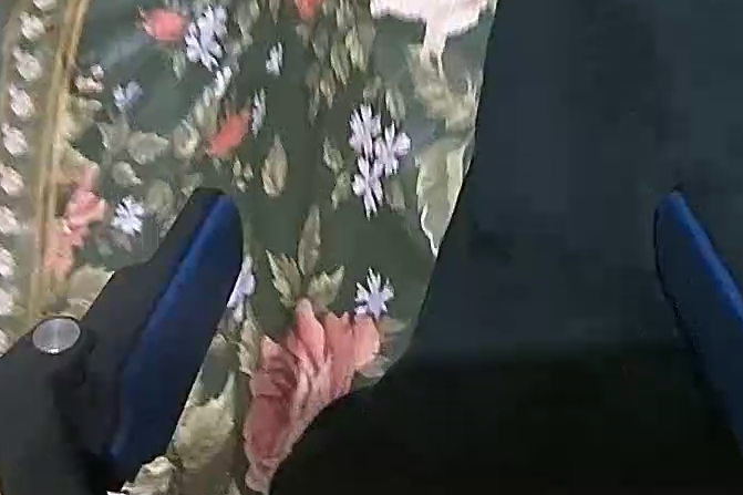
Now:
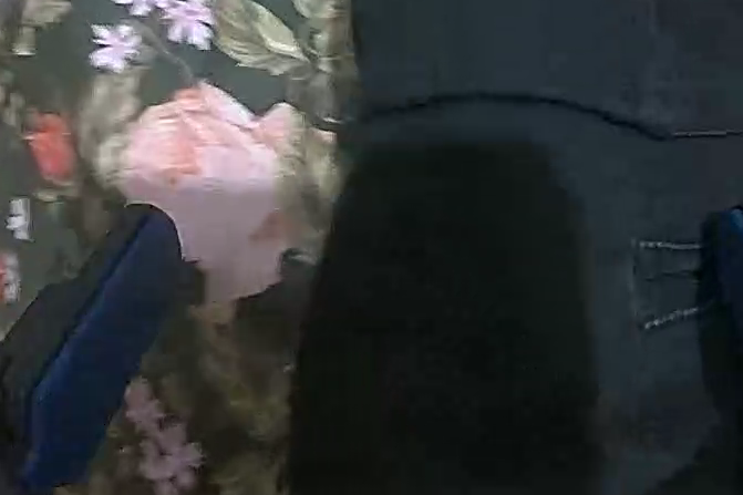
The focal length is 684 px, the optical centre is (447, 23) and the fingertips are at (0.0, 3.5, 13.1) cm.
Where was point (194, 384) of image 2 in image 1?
[407, 99]
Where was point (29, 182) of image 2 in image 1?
[288, 26]
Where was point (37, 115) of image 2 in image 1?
out of view
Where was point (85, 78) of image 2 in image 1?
out of view
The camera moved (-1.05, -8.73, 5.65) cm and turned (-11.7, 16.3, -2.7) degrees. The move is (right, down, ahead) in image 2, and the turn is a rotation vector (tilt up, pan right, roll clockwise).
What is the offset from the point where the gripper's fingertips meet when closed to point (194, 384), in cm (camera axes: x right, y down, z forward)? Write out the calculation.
In image 1: (407, 99)
Lens distortion: too large to triangulate
Depth by eye ≈ 11.1 cm
Right of the camera ≈ -4.8 cm
Down from the camera ≈ 6.9 cm
Offset = (right, down, depth) − fingertips = (-4.8, 6.9, 11.1) − (0.0, 3.5, 13.1) = (-4.8, 3.4, -2.0) cm
Would the fingertips close on that exact spot? no
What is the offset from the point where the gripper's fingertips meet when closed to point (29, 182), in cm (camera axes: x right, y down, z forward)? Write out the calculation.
In image 1: (288, 26)
Lens distortion: too large to triangulate
Depth by eye ≈ 14.9 cm
Right of the camera ≈ -10.8 cm
Down from the camera ≈ 4.1 cm
Offset = (right, down, depth) − fingertips = (-10.8, 4.1, 14.9) − (0.0, 3.5, 13.1) = (-10.8, 0.6, 1.8) cm
Would the fingertips close on that exact spot? no
